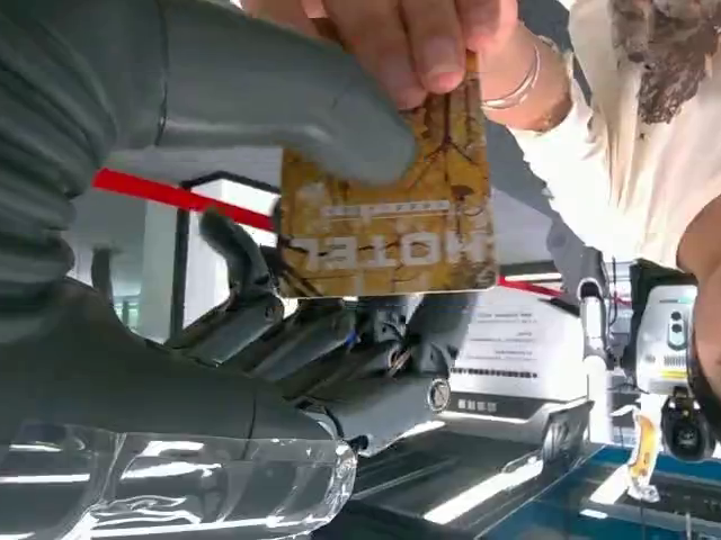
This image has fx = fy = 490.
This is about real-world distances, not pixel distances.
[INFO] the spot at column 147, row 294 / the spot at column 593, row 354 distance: 3.25 meters.
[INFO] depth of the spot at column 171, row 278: 3.72 meters.
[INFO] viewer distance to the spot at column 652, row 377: 1.60 meters.
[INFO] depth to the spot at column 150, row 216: 3.94 meters.
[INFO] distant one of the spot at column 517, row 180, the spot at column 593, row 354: The spot at column 517, row 180.
